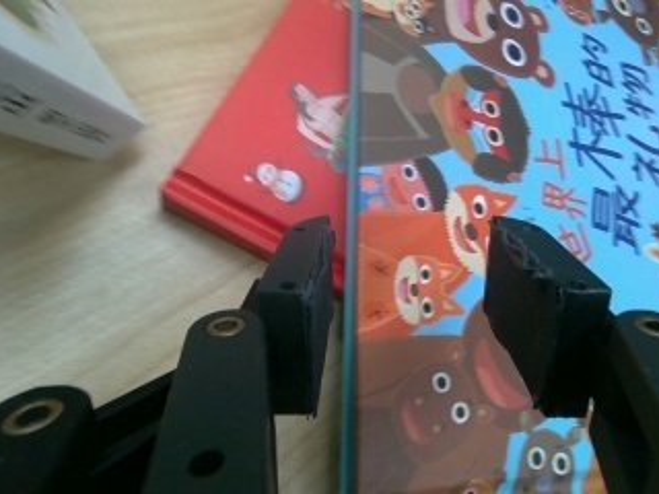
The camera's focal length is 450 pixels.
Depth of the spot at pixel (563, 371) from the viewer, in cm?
7.3 centimetres.
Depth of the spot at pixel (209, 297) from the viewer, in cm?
12.6 centimetres.
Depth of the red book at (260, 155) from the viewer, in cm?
13.0 centimetres.
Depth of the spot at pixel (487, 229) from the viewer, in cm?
14.3 centimetres.
